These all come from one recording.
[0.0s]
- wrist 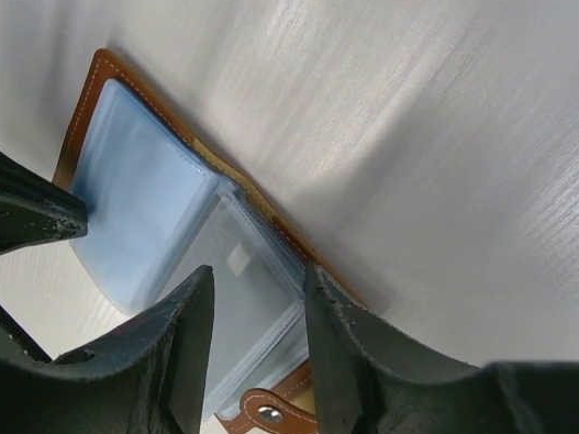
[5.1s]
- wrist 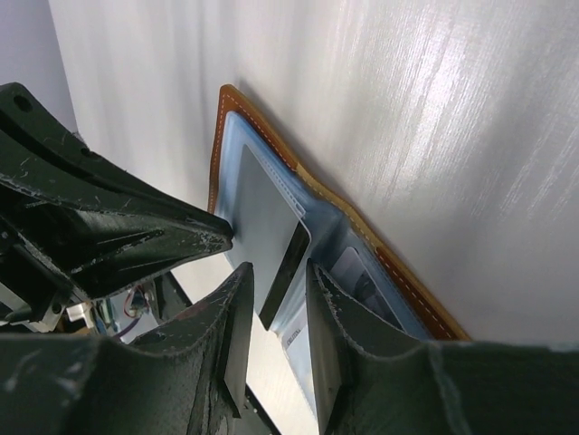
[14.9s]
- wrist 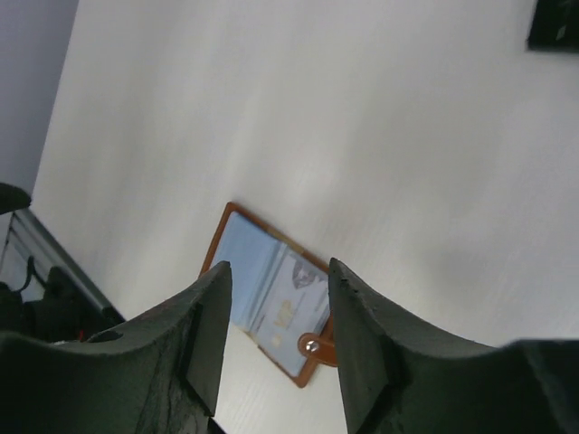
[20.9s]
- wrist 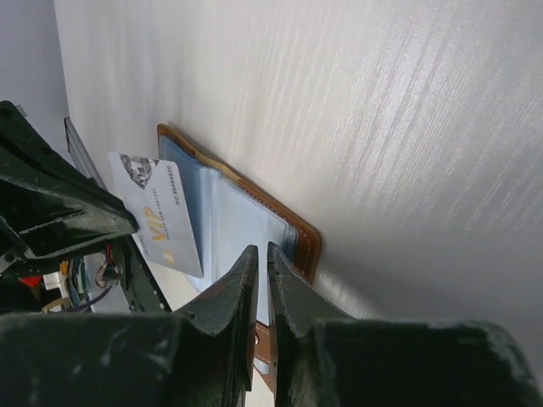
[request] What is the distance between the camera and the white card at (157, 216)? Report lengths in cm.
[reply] 21.2 centimetres
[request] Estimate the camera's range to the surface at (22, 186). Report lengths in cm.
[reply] 20.5 centimetres
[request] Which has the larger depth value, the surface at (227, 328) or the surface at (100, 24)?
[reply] the surface at (100, 24)
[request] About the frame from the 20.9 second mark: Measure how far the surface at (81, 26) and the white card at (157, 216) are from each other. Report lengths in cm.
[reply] 31.7 centimetres
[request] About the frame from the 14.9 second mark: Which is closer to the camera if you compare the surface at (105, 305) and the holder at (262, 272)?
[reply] the holder at (262, 272)
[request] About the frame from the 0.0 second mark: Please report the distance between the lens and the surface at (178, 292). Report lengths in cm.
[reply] 11.4 centimetres
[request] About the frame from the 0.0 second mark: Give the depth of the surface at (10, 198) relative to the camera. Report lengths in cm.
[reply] 16.8 centimetres
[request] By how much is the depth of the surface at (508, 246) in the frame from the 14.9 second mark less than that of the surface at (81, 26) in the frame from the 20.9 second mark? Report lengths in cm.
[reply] 16.2 centimetres
